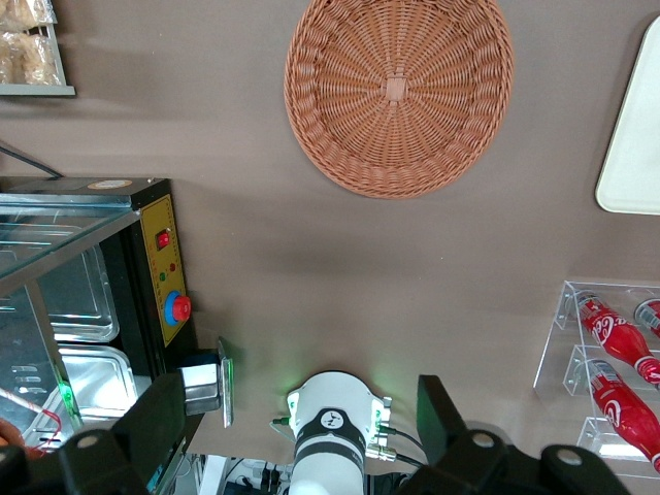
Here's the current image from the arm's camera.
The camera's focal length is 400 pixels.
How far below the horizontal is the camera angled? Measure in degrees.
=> 68°.
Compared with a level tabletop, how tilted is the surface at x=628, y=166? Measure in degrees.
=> 1°.
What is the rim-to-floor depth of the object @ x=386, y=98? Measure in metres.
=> 0.05 meters.
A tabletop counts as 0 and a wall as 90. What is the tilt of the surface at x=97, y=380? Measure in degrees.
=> 2°.
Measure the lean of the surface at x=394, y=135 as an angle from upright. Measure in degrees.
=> 87°.
